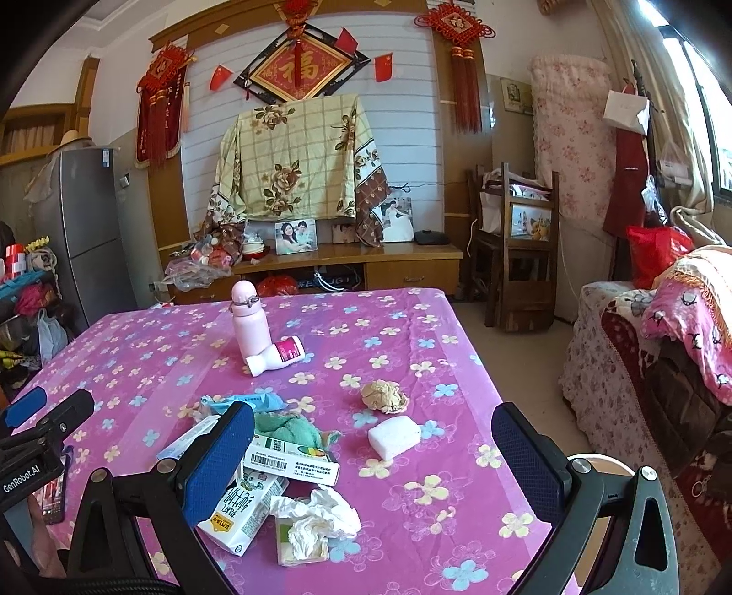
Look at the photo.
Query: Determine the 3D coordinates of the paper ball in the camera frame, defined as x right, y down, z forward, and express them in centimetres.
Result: [2.1, 10.2, 39.3]
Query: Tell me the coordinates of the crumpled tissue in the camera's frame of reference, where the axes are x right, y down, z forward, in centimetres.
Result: [-4.9, 17.9, 21.5]
